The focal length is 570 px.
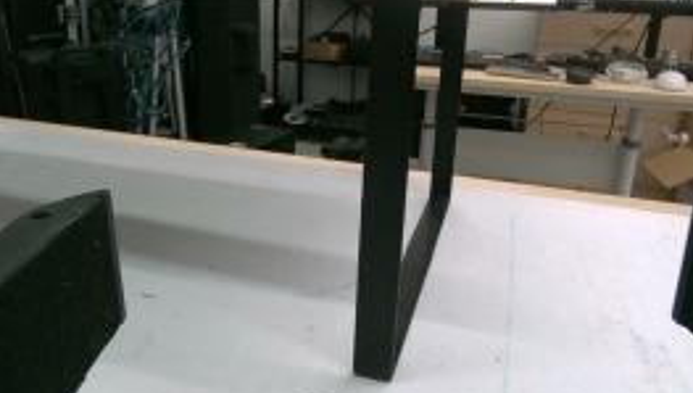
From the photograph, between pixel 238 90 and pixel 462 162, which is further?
pixel 238 90

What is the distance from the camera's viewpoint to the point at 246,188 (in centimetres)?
40.9

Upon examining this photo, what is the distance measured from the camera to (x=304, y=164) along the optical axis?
0.470m

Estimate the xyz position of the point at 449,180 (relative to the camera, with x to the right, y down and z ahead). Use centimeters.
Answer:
(7.1, -1.1, 39.8)

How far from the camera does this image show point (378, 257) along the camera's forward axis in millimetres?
198

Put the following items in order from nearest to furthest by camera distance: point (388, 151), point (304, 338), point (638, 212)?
point (388, 151) → point (304, 338) → point (638, 212)

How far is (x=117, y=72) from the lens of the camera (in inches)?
82.61

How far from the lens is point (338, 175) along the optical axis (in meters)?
0.449

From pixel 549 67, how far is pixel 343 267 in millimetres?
1346

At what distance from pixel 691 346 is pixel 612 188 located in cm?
149.1

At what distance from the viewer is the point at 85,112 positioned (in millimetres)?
2011

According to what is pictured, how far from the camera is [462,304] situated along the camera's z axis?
268 mm

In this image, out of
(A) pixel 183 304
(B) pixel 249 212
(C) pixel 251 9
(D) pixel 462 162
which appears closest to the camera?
(A) pixel 183 304

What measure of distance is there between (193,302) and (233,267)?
0.038 m

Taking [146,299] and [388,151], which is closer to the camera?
[388,151]

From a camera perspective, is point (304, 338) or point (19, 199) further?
point (19, 199)

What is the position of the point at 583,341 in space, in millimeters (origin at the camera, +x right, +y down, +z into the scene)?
(100, 61, 243)

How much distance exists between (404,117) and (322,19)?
328.8 cm

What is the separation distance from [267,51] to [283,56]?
0.169 metres

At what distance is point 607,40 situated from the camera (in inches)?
85.84

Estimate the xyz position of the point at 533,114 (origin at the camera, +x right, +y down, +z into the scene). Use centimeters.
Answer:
(81.7, -35.9, 249.2)

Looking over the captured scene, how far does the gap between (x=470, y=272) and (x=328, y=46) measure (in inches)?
112.85

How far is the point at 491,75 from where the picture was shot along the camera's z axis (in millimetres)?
1335
